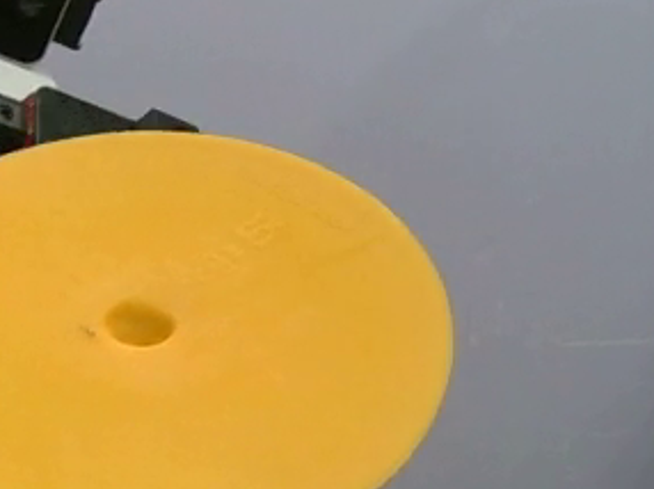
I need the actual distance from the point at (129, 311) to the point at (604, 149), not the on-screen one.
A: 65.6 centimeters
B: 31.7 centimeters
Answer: A
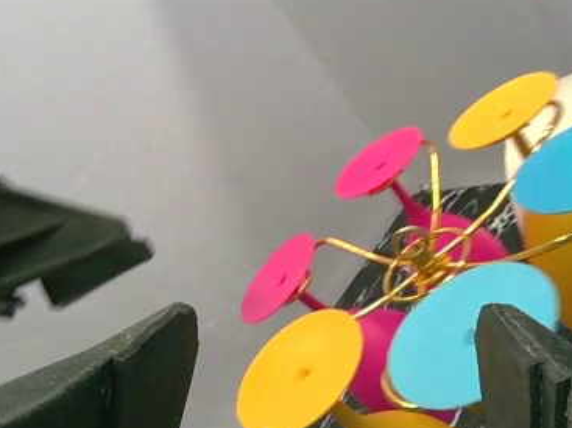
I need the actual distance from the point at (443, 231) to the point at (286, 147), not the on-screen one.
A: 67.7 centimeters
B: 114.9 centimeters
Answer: A
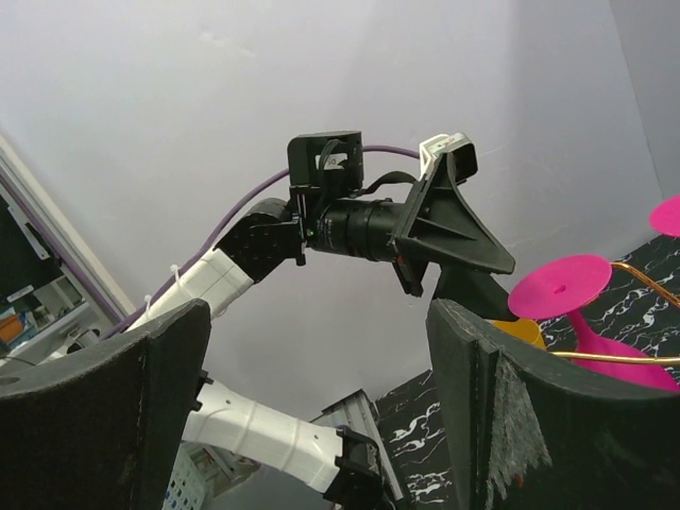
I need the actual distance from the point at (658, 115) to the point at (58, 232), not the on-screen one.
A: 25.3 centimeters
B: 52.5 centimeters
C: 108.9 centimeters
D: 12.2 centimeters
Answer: C
